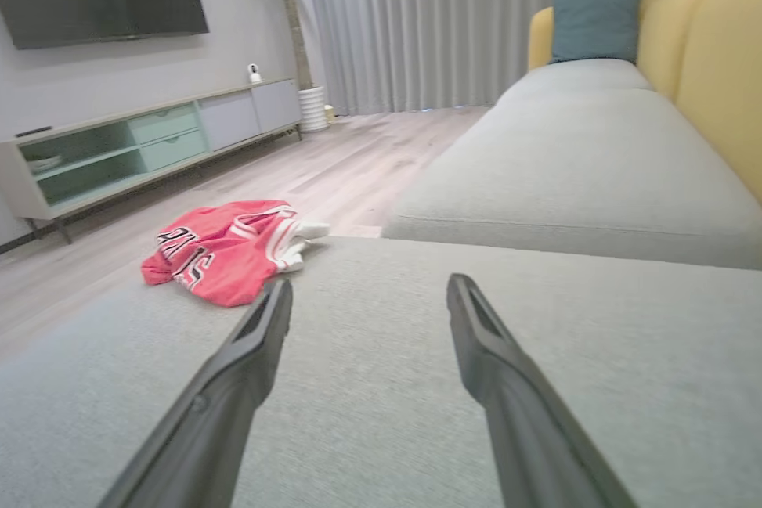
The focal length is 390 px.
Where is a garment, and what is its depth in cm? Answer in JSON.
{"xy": [233, 243], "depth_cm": 46.3}
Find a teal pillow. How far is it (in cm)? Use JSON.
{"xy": [595, 33], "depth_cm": 214.6}
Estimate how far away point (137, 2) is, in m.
2.215
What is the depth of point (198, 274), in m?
0.435
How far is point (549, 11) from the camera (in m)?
2.331
